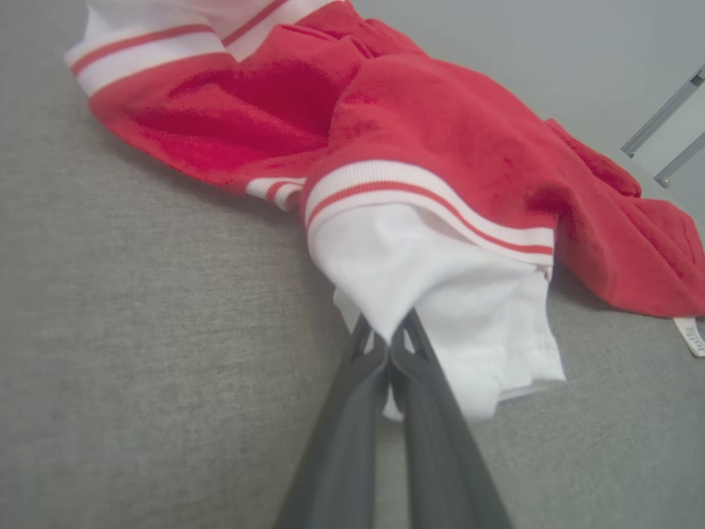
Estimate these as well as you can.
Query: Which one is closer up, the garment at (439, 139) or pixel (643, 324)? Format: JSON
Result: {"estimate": "garment at (439, 139)"}
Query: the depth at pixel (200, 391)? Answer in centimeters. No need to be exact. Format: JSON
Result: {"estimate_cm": 11}
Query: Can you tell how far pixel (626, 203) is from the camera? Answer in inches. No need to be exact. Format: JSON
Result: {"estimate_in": 8}
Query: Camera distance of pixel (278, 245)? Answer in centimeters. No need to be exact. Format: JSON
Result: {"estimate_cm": 15}
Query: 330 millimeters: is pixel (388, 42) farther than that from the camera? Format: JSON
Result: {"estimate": false}
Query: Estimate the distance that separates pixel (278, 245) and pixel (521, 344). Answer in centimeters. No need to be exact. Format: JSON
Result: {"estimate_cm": 10}
